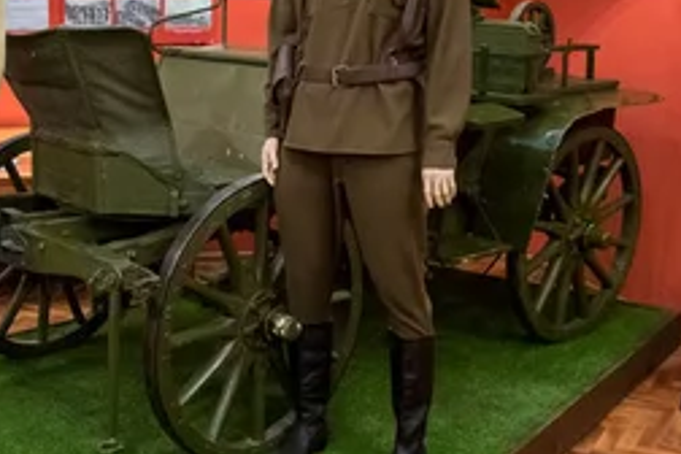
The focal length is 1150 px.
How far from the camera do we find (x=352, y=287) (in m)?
3.50

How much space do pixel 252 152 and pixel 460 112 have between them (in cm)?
85

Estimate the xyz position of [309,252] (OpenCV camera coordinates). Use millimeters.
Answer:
(-88, 69, 3170)

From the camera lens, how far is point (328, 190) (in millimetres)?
3134

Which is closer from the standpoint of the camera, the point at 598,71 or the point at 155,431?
the point at 155,431

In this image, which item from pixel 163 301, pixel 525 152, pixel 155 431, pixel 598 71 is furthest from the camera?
pixel 598 71

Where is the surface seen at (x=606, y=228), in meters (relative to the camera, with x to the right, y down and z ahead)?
(1.15, 0.00, 5.30)

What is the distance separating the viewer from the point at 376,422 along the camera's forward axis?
371 centimetres

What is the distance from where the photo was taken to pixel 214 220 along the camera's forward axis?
3.06 meters

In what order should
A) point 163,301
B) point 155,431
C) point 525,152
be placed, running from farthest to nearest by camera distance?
1. point 525,152
2. point 155,431
3. point 163,301

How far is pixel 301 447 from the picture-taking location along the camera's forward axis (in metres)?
3.31

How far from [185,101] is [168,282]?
1.13 metres

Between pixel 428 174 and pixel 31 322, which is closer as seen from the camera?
pixel 428 174

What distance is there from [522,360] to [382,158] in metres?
1.63

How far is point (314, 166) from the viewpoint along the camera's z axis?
310 centimetres

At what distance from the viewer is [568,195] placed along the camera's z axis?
4.58 meters

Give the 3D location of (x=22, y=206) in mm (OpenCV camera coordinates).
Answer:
(-1054, -64, 3719)

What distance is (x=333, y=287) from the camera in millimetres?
3329

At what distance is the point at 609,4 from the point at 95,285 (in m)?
3.26

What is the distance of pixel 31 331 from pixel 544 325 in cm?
195

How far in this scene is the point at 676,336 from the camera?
494 centimetres

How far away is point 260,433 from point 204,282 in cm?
48

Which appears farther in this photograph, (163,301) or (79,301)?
(79,301)
